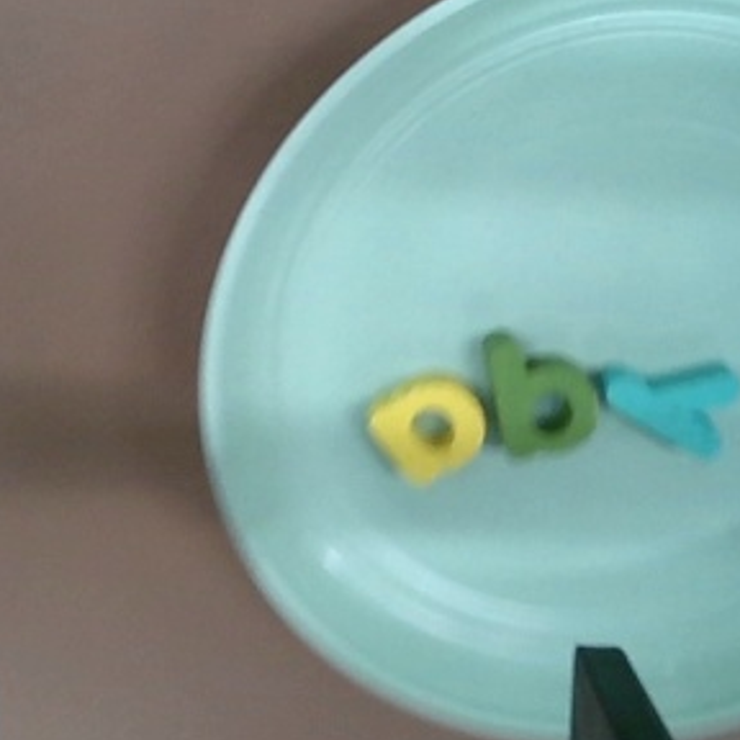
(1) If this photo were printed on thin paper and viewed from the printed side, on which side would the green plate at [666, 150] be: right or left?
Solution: right
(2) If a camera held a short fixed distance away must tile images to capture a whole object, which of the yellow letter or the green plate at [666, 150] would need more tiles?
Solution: the green plate
